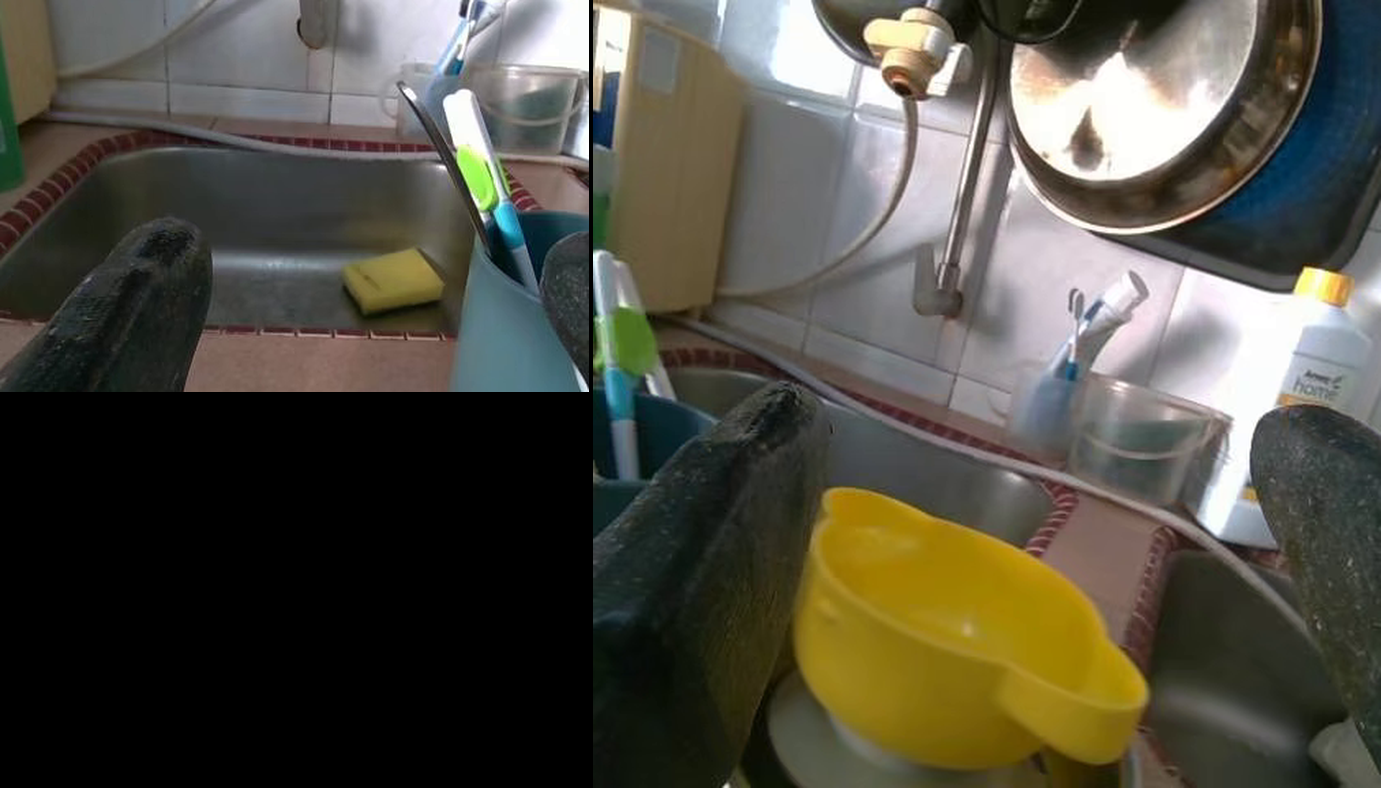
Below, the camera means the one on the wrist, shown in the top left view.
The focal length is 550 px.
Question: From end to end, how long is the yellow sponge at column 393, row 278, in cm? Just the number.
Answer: 9.8

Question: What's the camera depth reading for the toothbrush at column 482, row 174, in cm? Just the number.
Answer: 20.1

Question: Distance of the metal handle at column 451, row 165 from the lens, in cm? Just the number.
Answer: 20.5

